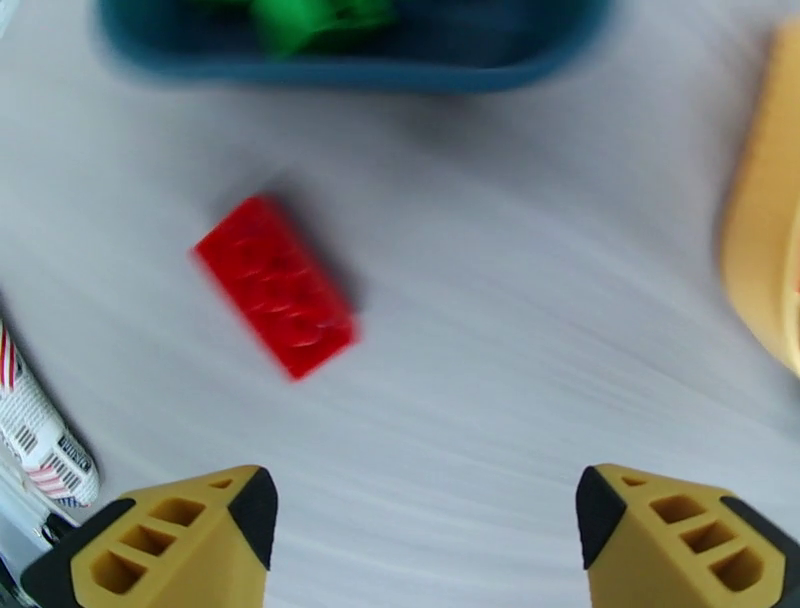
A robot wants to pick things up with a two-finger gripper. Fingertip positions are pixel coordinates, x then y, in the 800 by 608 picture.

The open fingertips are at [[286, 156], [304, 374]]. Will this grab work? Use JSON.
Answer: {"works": false, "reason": "blocked"}

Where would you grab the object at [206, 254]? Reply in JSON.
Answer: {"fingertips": [[231, 323], [339, 240]]}

